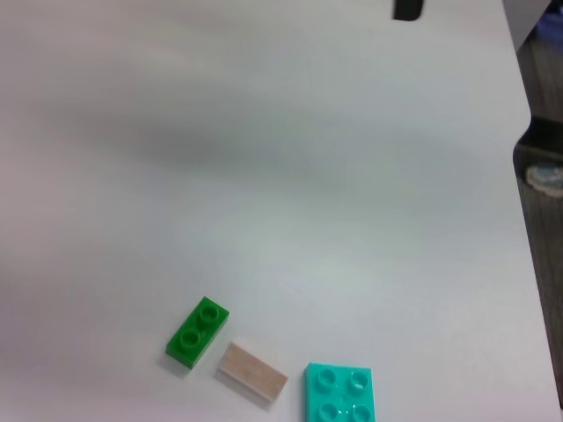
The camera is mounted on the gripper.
**What's the minimum gripper opening that fits around the green block at pixel <198, 331> (mm)? A rough figure will do. Answer in a sentence.**
It's about 16 mm across.

**I'd like the distance from the camera to the beige block at pixel <252, 375>. In mm, please. A rough figure will do. Tell me briefly.**
Roughly 246 mm.

**Measure longest side of the green block at pixel <198, 331>. In mm, please. A rough figure will do. Answer in a sentence.**
That's around 31 mm.

**I want to know how far the turquoise block at pixel <340, 392> is from the camera. In mm, please. A rough figure will do. Answer in a sentence.**
I'd say 249 mm.

